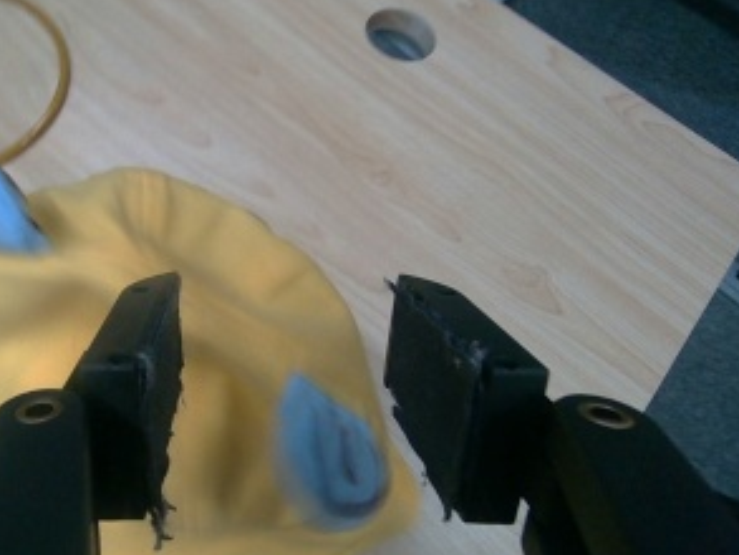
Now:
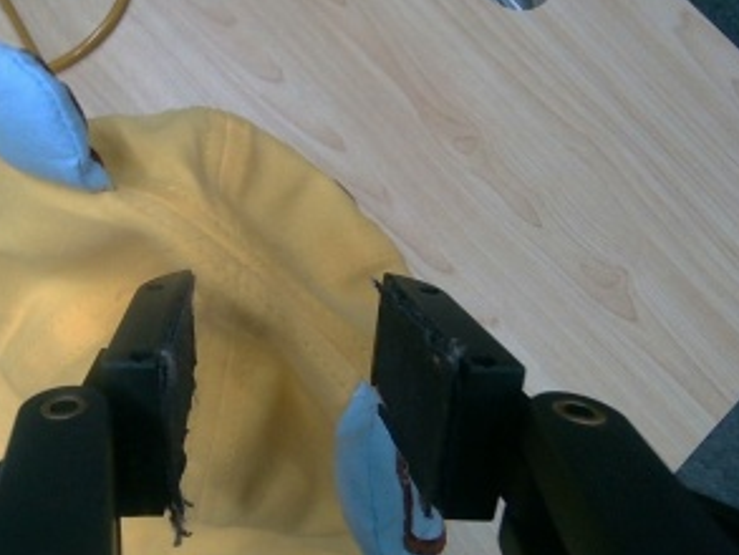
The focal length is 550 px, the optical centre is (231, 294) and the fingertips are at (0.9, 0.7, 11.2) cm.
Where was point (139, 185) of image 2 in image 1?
[75, 243]
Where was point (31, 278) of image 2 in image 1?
out of view
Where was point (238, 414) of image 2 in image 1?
[198, 423]
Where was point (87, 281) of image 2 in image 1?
[42, 337]
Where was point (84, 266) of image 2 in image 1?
[38, 323]
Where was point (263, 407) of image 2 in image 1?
[220, 414]
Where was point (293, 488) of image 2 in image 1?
[264, 484]
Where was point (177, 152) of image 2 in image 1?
[103, 209]
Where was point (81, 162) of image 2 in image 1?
[24, 232]
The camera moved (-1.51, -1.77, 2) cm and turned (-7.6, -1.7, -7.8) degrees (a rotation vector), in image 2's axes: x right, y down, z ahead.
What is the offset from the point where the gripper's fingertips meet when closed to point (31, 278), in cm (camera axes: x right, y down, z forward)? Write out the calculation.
Same point in image 1: out of view, so can't triangulate
Depth ≈ 15.7 cm
Right of the camera = (x − centre x) × depth / focal length = (31 − 231) × 15.7 / 550 = -5.7 cm
Down from the camera = (y − centre y) × depth / focal length = (278 − 294) × 15.7 / 550 = -0.5 cm
Offset = (right, down, depth) − fingertips = (-5.7, -0.5, 15.7) − (0.9, 0.7, 11.2) = (-6.6, -1.2, 4.5) cm
Between the fingers? no
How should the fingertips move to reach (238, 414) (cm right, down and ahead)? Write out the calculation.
Same point in image 1: (198, 423)
Lens distortion: small
Corrected for the turn = (198, 423) rotated by (7.6, 1.7, 7.8) degrees = (203, 344)
Parallax in y = 344 − 414 = -70 px
Pixels from centre = 344 − 294 = 50 px
Depth = (focal length × move down − pixels from centre × move ahead) / parallax = (550 × (-1.77) − 50 × 2) / (-70) = (-973.5 − 100) / (-70) = -1073.5 / (-70) = 15.3 cm
Right of the camera = (x − centre x) × depth / focal length = (238 − 231) × 15.3 / 550 = 0.2 cm
Down from the camera = (y − centre y) × depth / focal length = (414 − 294) × 15.3 / 550 = 3.3 cm
Offset = (right, down, depth) − fingertips = (0.2, 3.3, 15.3) − (0.9, 0.7, 11.2) = (-0.7, 2.6, 4.1) cm
Between the fingers? no
